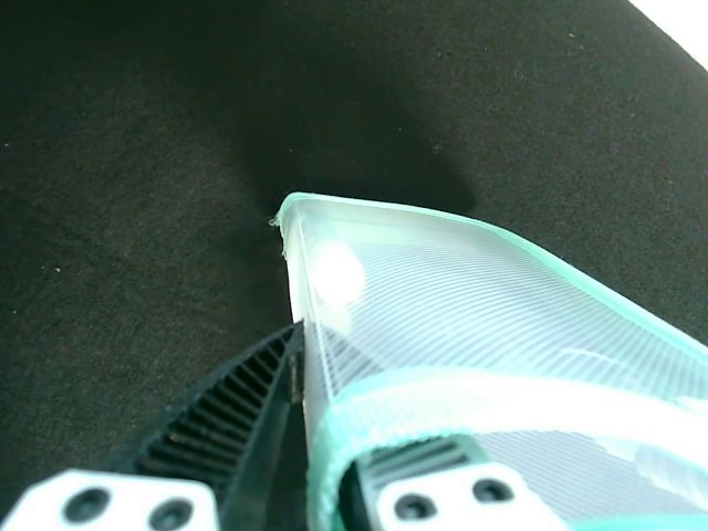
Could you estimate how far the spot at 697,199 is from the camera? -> The depth is 257 mm.
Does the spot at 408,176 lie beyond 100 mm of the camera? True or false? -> True
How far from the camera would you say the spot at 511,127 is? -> Its depth is about 235 mm.
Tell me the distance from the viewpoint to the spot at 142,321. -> Depth: 228 mm.
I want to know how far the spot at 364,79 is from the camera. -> Estimated at 221 mm.
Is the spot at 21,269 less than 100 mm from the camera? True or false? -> False
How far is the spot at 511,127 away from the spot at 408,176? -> Roughly 53 mm in a straight line.
